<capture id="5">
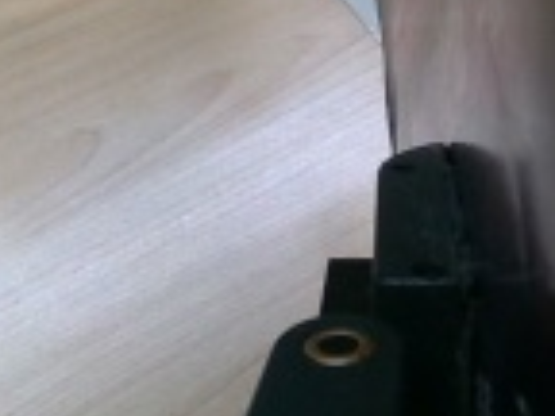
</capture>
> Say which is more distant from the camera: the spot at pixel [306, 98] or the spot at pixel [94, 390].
The spot at pixel [306, 98].
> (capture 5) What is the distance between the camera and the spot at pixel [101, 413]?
0.26 m.
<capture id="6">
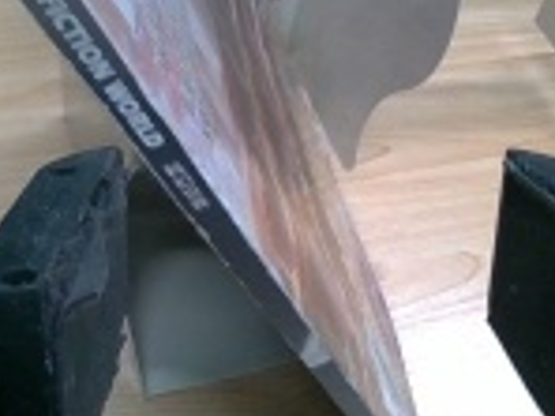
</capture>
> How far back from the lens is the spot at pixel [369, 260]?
0.33 m.
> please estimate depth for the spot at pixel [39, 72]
0.36 m.
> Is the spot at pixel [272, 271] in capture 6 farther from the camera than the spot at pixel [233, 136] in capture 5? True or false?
False.
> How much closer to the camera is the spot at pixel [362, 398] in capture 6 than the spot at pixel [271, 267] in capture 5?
0.09 m.
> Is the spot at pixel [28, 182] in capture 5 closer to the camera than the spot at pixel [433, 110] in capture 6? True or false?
True.
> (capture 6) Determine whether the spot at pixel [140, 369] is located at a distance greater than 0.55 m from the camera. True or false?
False.
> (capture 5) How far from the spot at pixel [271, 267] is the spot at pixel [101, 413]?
0.07 m.
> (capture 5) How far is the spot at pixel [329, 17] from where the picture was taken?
0.32 m.
